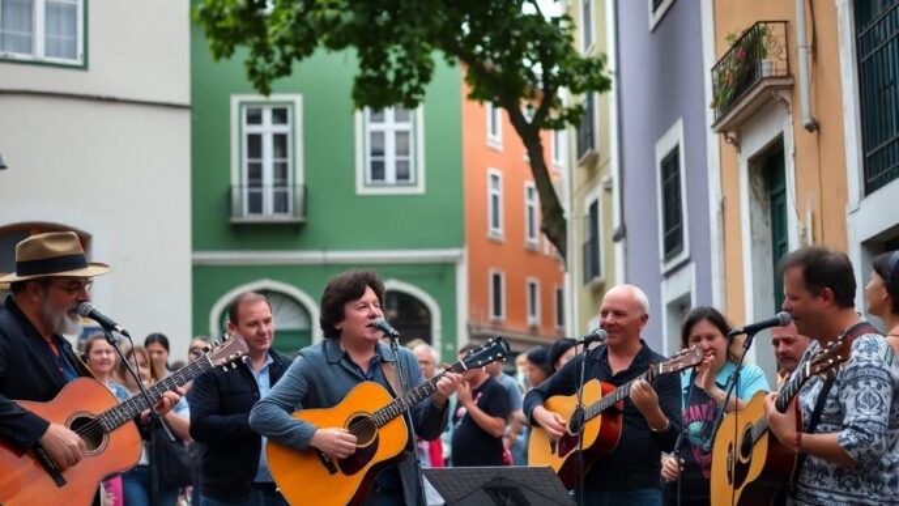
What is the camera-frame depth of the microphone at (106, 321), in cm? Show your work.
Opposite edges: (80, 303), (128, 337)
Real size parallel to the image plane: about 30.6 cm
Size in pixels = sqrt((128 - 80)^2 + (337 - 303)^2) = 59 px
Focal length: about 1820 px
Distance = focal length * real size / size in pixels = 1820 * 30.6 / 59 = 943.9 cm
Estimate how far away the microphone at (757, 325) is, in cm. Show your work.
Opposite edges: (728, 335), (791, 316)
Real size parallel to the image plane: about 30.2 cm
Size in pixels = sqrt((791 - 728)^2 + (335 - 316)^2) = 66 px
Distance = focal length * real size / size in pixels = 1820 * 30.2 / 66 = 832.8 cm
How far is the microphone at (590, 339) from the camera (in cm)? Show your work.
Opposite edges: (577, 343), (606, 333)
Real size parallel to the image plane: about 17.3 cm
Size in pixels = sqrt((606 - 577)^2 + (343 - 333)^2) = 31 px
Distance = focal length * real size / size in pixels = 1820 * 17.3 / 31 = 1015.7 cm
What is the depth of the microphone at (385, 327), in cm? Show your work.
Opposite edges: (374, 320), (399, 337)
Real size parallel to the image plane: about 15.7 cm
Size in pixels = sqrt((399 - 374)^2 + (337 - 320)^2) = 30 px
Distance = focal length * real size / size in pixels = 1820 * 15.7 / 30 = 952.5 cm
